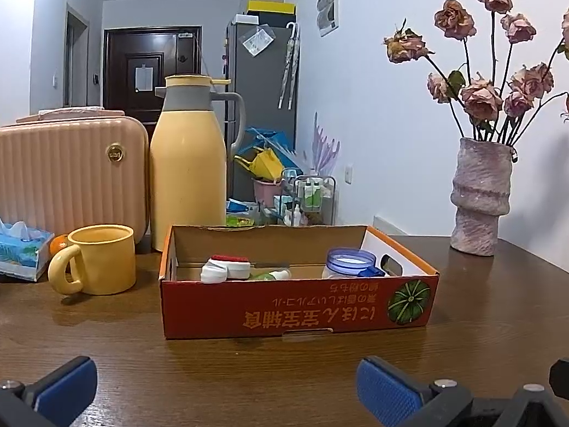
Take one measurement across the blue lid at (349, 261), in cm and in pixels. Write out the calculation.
True span: about 6.3 cm
Edges: (327, 260), (375, 264)
Span in the image = sqrt((375 - 327)^2 + (264 - 260)^2) = 48 px
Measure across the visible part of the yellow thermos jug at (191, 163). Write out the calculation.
True span: about 13.7 cm
Edges: (150, 160), (227, 167)
Span in the image = sqrt((227 - 150)^2 + (167 - 160)^2) = 77 px
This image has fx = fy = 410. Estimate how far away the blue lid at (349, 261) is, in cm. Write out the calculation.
Depth = focal length * true span / span in the image = 410 * 6.3 / 48 = 53.8 cm
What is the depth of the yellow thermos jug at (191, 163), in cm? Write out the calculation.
Depth = focal length * true span / span in the image = 410 * 13.7 / 77 = 72.9 cm
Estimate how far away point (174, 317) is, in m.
0.430
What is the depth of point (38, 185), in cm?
64.1
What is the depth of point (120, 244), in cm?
53.8
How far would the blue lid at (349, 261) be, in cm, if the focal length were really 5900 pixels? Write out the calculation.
Depth = focal length * true span / span in the image = 5900 * 6.3 / 48 = 774.4 cm
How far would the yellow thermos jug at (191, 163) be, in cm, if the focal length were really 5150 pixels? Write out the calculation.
Depth = focal length * true span / span in the image = 5150 * 13.7 / 77 = 916.3 cm
